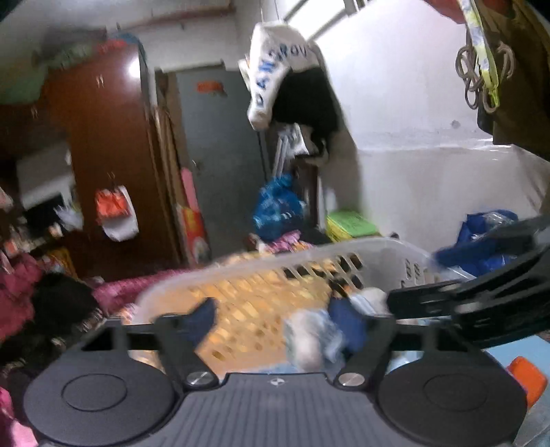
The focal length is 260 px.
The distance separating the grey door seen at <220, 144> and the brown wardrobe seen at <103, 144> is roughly 3.7 feet.
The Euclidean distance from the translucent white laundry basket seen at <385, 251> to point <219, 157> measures 7.8 feet.
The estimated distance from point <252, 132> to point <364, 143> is 5.5 feet.
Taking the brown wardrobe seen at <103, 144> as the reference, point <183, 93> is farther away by 1.2 feet.
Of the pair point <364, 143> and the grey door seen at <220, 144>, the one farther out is the grey door seen at <220, 144>.
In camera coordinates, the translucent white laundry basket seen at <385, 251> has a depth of 0.9 feet.
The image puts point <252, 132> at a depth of 8.0 feet.
